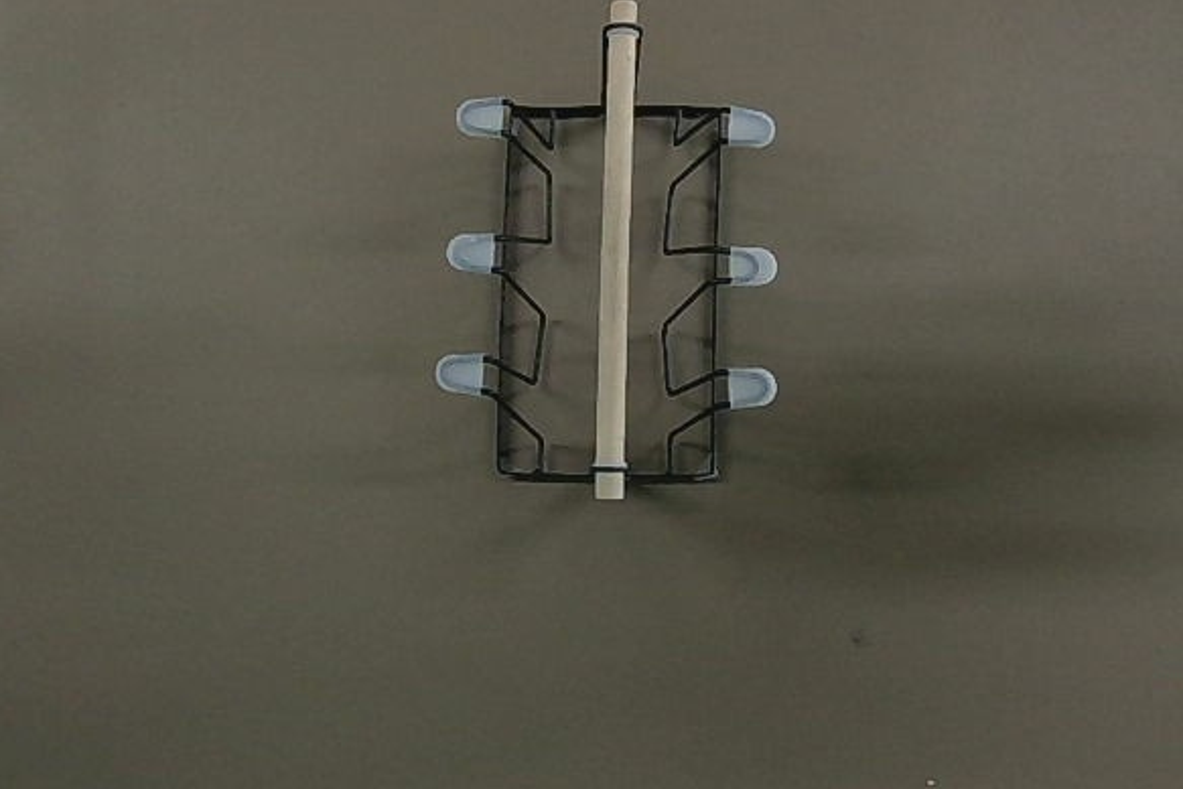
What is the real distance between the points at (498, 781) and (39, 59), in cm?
52.8
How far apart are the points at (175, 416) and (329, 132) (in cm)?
19.9
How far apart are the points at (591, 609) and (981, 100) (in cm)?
39.9
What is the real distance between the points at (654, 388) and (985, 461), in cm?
20.6
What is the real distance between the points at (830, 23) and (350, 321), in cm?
35.4
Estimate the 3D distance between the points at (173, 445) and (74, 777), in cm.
20.1
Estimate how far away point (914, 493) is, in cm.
84.3
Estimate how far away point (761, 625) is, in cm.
83.8
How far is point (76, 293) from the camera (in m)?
0.854
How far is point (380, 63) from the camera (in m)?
0.876
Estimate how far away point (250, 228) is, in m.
0.866
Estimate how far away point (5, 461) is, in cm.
84.2
